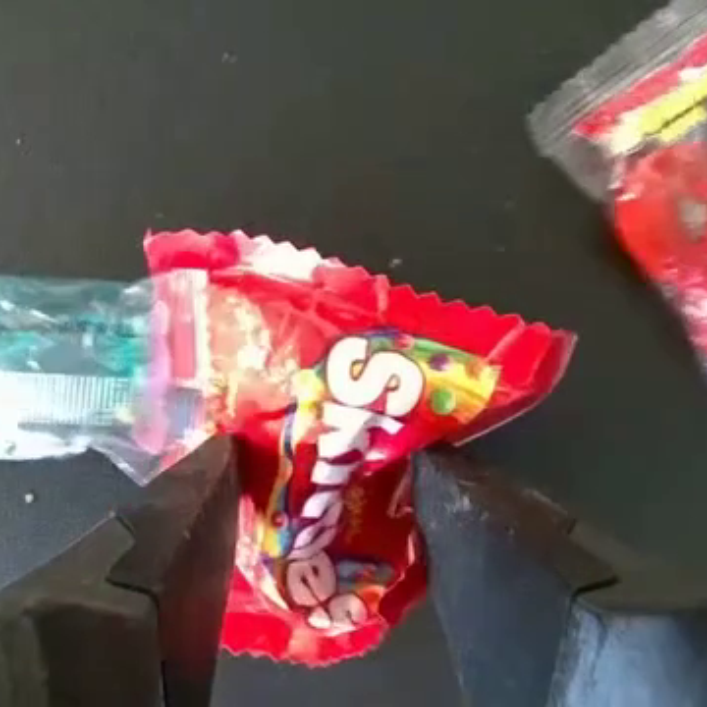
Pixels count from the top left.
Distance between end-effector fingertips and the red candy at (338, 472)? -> Approximately 0.013 m.
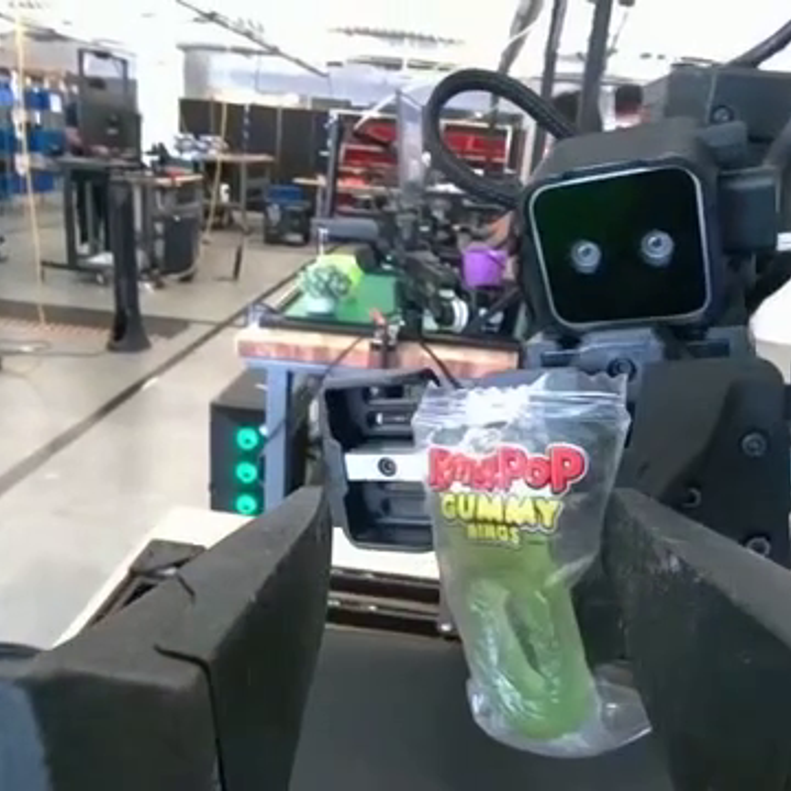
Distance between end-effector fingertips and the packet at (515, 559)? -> Approximately 0.008 m.
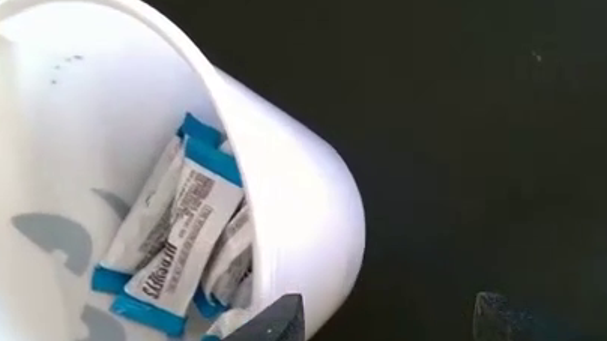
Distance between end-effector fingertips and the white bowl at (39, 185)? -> Approximately 0.152 m.
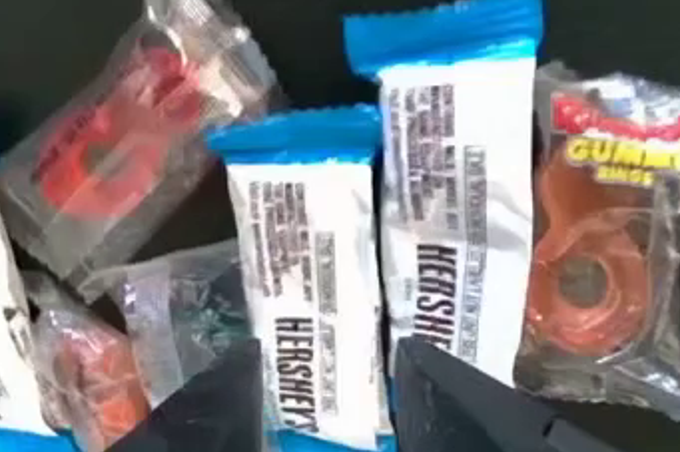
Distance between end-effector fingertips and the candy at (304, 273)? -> Approximately 0.022 m.
